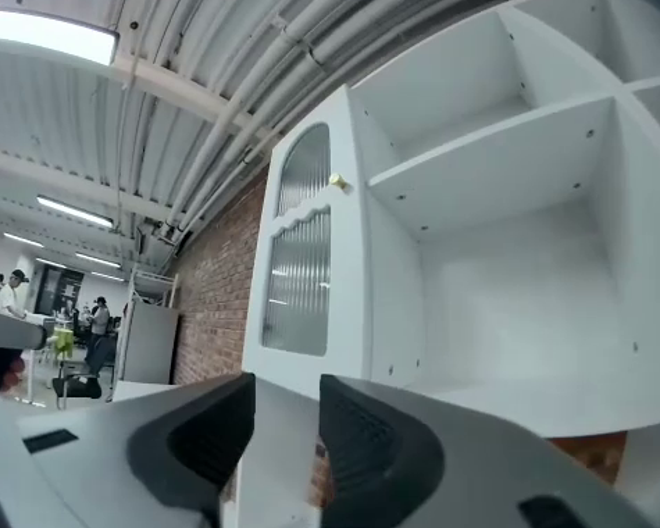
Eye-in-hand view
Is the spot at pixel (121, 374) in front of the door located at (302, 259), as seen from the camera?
no

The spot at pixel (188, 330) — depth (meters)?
about 1.618 meters

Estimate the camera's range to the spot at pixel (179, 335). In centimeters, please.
about 176.5 centimeters

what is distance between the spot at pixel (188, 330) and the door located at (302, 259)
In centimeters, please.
about 187.9 centimeters

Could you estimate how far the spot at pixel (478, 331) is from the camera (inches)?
about 14.0 inches

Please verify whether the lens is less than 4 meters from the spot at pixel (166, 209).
yes

